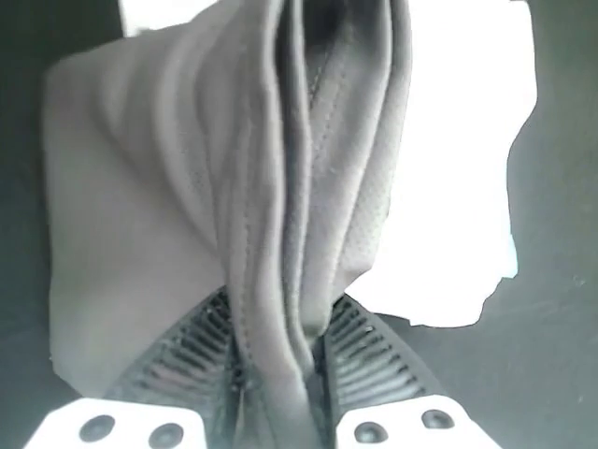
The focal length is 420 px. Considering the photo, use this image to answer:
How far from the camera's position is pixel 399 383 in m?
0.106

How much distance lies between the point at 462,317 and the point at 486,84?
128 millimetres

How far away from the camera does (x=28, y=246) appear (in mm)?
216

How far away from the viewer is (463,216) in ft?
0.767

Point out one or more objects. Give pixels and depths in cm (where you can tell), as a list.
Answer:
- folded white shirt (459, 167): 23.2 cm
- dark grey shirt (187, 187)

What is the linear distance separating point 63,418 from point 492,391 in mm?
232

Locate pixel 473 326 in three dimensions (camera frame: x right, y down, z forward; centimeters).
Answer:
(10.1, 6.1, 24.1)

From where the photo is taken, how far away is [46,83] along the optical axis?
0.212 meters

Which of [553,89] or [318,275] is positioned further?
[553,89]

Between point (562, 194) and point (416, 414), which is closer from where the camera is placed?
point (416, 414)

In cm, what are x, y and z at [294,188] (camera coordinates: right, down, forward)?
(0.0, -0.9, 12.9)

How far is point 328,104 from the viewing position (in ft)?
0.424

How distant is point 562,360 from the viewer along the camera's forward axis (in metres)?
0.248

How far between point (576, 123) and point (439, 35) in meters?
0.095

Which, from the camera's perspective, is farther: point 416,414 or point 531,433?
point 531,433

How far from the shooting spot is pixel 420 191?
0.230 metres

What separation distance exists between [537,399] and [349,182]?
0.678 feet

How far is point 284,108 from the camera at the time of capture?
0.415ft
